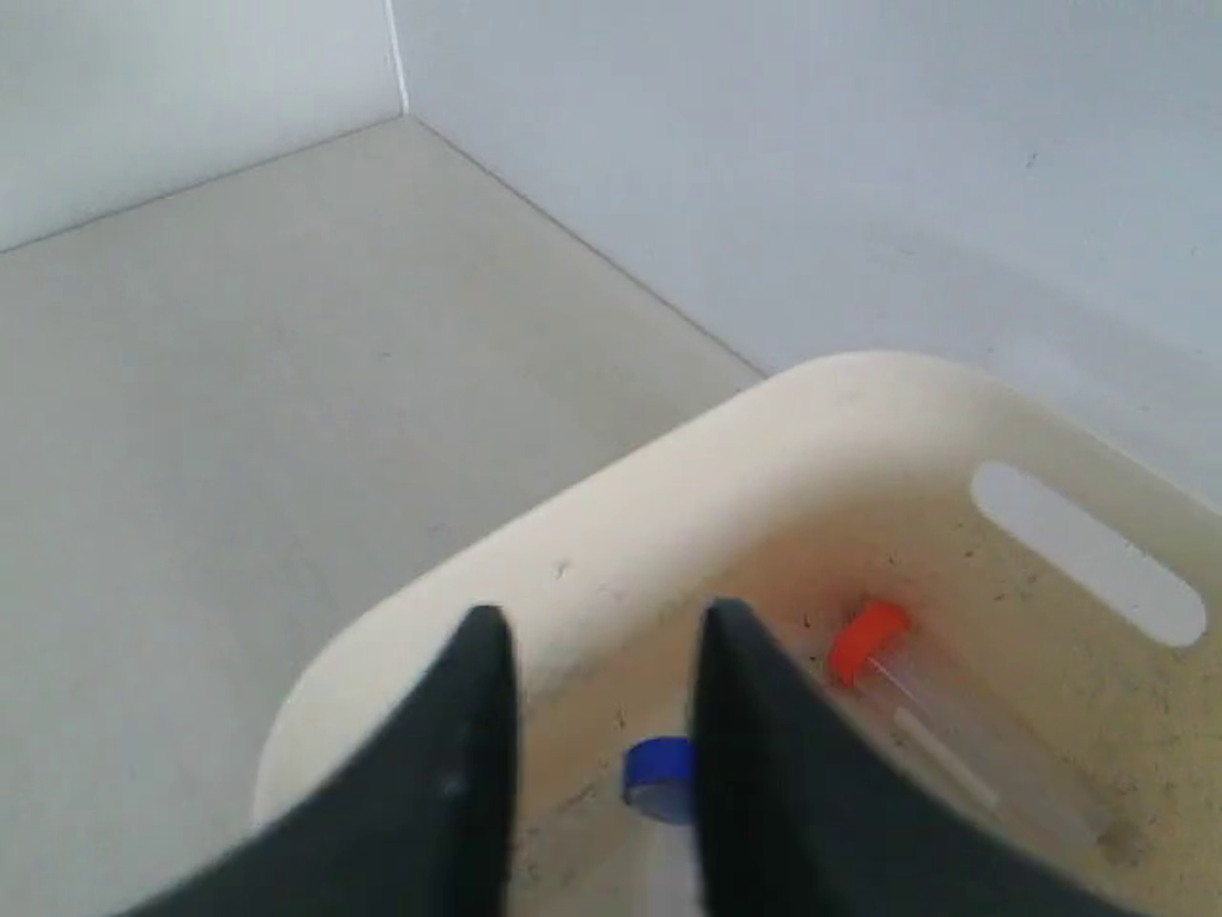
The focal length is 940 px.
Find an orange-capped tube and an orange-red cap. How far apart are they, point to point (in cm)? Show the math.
Orange-capped tube: pixel (909, 682), depth ≈ 36.9 cm
Orange-red cap: pixel (881, 621), depth ≈ 37.5 cm
Difference in the image plane ≈ 2.4 cm
Depth difference = 37.5 - 36.9 = 0.6 cm
Distance = √(difference in the image plane² + depth difference²) = √(2.4² + 0.6²) = 2.5 cm
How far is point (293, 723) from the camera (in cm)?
22.2
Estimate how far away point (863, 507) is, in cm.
34.5
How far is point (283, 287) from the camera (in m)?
0.567
